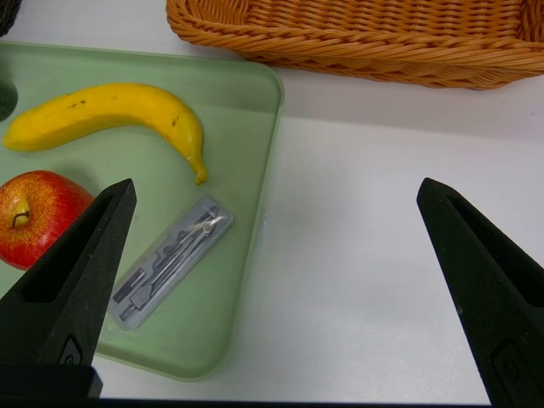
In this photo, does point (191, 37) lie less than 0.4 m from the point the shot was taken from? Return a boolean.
True
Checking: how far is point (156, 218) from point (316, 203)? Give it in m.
roughly 0.137 m
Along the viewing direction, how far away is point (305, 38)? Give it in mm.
Looks like 242 mm.
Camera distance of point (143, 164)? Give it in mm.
326 mm or so.
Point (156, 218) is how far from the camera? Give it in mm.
I'd estimate 312 mm.
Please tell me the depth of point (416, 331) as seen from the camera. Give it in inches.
Estimated at 10.7 in.
